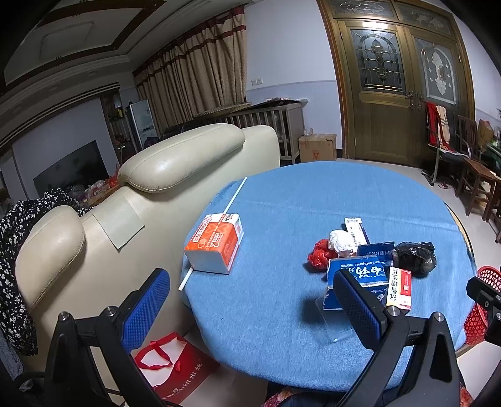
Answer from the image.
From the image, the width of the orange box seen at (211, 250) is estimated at 4 inches.
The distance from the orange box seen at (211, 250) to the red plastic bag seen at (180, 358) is 21 inches.
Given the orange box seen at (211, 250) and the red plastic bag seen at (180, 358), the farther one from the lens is the red plastic bag.
